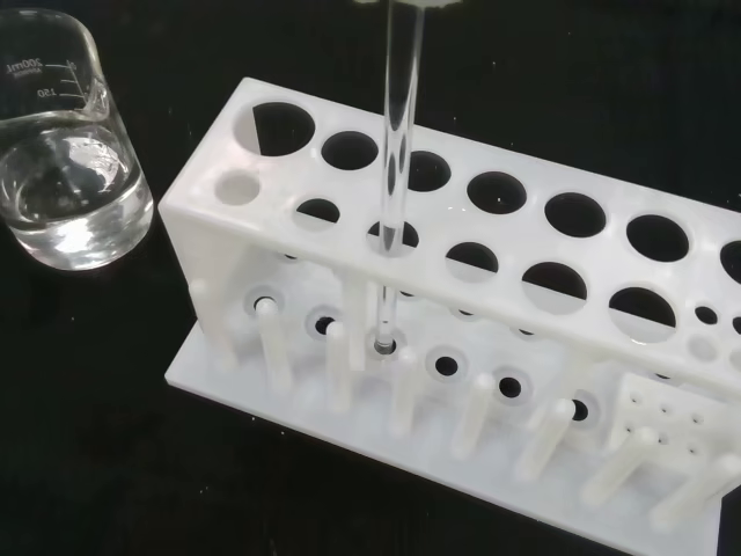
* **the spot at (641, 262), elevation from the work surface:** 0.089m.
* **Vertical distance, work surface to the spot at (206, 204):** 0.088m.
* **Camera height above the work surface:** 0.286m.
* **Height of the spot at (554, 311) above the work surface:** 0.088m.
